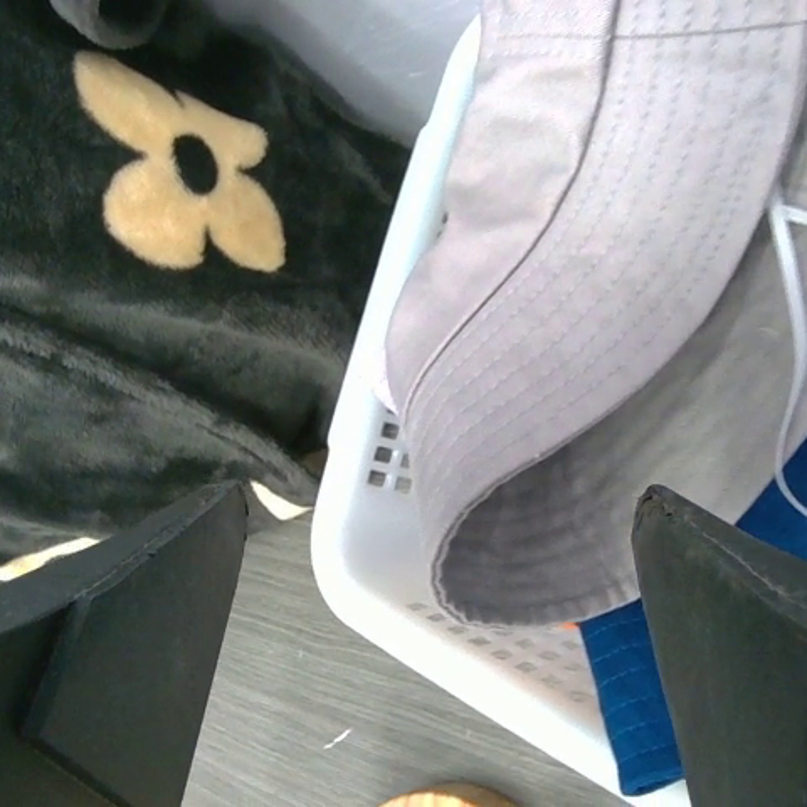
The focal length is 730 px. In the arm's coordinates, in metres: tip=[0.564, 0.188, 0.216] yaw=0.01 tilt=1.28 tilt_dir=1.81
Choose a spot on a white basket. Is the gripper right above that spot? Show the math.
White basket: pixel (513, 671)
Where the gripper would land: (602, 545)
Error right in the picture ≈ -0.044 m
Error up in the picture ≈ -0.035 m
Picture right, in the arm's axes = (cos(yaw), sin(yaw)) = (cos(0.01), sin(0.01)) = (1.000, 0.010)
Picture up, in the arm's axes = (-sin(yaw), cos(yaw)) = (-0.010, 1.000)
Move = error right × picture right + error up × picture up = -0.044 × (1.000, 0.010) + (-0.035) × (-0.010, 1.000) = (-0.044, -0.035) m
Goal = tip + move = (0.564, 0.188) + (-0.044, -0.035) = (0.520, 0.153) m
Distance to move = √((-0.044)² + (-0.035)²) = 0.056 m
Lined up (within 0.02 m)? 0.056 ≥ 0.02, so no
